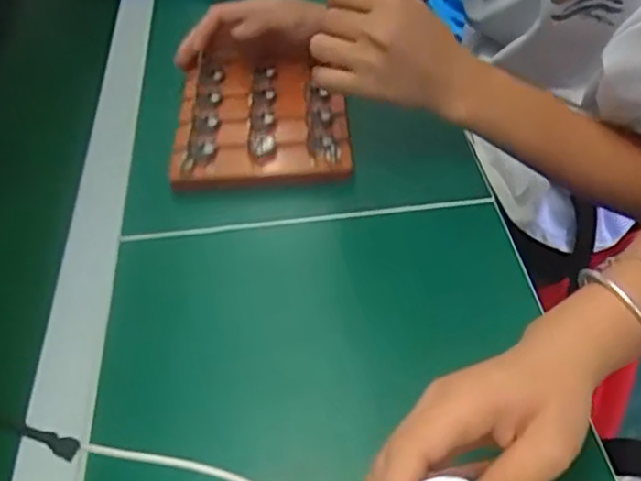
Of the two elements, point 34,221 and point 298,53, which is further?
point 34,221

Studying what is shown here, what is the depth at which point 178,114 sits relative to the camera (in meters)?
0.620

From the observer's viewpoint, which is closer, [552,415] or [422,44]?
[552,415]

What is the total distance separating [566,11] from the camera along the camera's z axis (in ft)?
1.779

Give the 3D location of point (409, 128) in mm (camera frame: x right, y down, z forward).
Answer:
(75, -94, 566)

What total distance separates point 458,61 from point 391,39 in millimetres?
49

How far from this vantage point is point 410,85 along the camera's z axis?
0.489 m

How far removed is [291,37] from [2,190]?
4.644 ft

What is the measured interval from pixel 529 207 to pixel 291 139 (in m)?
0.285

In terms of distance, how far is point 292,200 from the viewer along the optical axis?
52.9 centimetres

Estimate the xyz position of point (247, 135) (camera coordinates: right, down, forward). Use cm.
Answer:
(-6.2, -8.9, 57.6)

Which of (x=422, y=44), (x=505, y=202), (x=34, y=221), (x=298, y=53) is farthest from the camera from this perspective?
(x=34, y=221)

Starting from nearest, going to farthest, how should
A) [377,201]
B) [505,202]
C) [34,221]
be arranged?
[377,201]
[505,202]
[34,221]

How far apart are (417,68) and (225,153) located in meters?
0.176

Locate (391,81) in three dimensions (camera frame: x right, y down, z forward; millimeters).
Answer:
(52, -115, 492)

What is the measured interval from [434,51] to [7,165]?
5.216ft

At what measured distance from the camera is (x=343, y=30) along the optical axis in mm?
495

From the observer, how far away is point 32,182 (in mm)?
1887

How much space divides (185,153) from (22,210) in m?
1.487

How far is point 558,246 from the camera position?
698 millimetres

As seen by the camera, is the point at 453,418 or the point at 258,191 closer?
the point at 453,418

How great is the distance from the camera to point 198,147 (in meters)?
0.568

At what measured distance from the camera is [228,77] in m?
0.660
